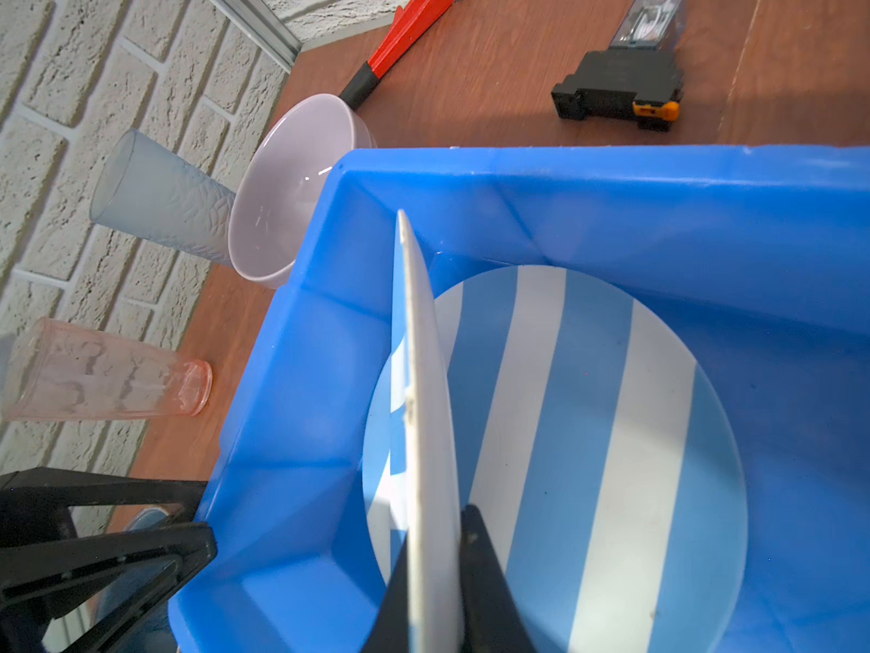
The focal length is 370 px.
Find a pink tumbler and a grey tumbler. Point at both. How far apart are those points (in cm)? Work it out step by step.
Pink tumbler: at (109, 370), depth ≈ 33.9 cm
Grey tumbler: at (165, 198), depth ≈ 32.1 cm
Gap in the image plane ≈ 15.9 cm
Depth gap = 33.9 − 32.1 = 1.8 cm
Distance = √(gap in the image plane² + depth gap²) = √(15.9² + 1.8²) = 16.0 cm
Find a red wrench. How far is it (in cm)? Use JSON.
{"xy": [404, 28], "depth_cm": 35.9}
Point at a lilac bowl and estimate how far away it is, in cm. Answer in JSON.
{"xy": [290, 191], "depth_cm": 36.1}
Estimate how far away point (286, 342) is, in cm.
20.3
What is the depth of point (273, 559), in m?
0.22
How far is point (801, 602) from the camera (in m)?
0.13
